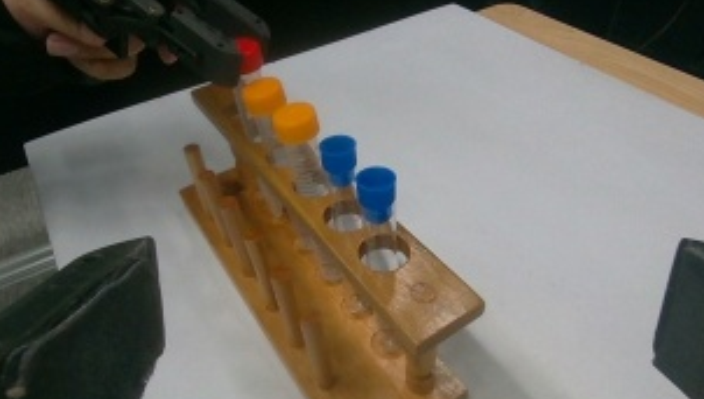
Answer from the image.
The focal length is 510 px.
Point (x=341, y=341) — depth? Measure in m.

0.269 metres

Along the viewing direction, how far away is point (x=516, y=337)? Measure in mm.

282 millimetres

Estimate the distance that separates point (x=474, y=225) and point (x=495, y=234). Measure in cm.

1.6 centimetres

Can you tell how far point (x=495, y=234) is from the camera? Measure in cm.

34.4 centimetres

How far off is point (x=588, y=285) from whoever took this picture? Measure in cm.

30.6 centimetres

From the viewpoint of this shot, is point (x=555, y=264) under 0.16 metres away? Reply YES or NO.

NO

